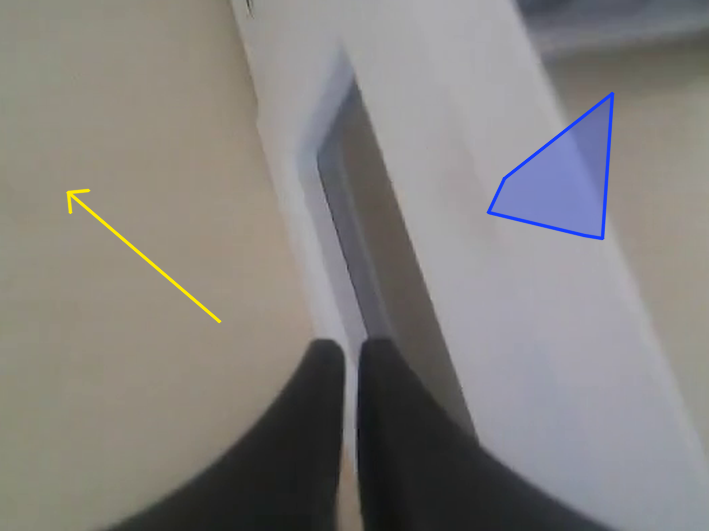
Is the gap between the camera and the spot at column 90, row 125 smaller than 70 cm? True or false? True.
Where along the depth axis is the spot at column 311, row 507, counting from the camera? 6.8 cm.
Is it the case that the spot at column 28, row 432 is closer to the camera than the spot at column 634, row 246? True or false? True.
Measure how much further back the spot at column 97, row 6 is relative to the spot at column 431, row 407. 31.3 cm.
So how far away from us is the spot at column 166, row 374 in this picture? 36.4 cm.
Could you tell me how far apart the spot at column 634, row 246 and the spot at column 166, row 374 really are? 31.6 cm.
